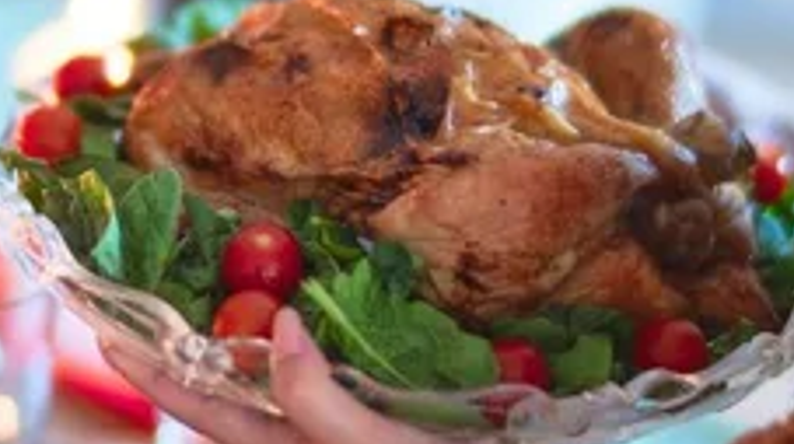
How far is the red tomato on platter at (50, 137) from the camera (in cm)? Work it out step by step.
Opposite edges: (11, 134), (82, 134)
Actual span ≈ 3.2 cm
Apparent span = 82 - 11 = 71 px
Focal length ≈ 2270 px
Depth = focal length × actual span / apparent span = 2270 × 3.2 / 71 = 102.3 cm
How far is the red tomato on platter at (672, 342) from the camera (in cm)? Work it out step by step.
Opposite edges: (634, 346), (710, 346)
Actual span ≈ 3.0 cm
Apparent span = 710 - 634 = 76 px
Depth = focal length × actual span / apparent span = 2270 × 3.0 / 76 = 89.6 cm
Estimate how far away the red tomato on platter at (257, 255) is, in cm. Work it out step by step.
Opposite edges: (220, 261), (303, 260)
Actual span ≈ 3.3 cm
Apparent span = √((303 - 220)² + (261 - 260)²) = 83 px
Depth = focal length × actual span / apparent span = 2270 × 3.3 / 83 = 90.3 cm
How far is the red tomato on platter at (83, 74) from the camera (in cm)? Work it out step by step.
Opposite edges: (52, 85), (115, 86)
Actual span ≈ 3.0 cm
Apparent span = √((115 - 52)² + (86 - 85)²) = 63 px
Depth = focal length × actual span / apparent span = 2270 × 3.0 / 63 = 108.1 cm
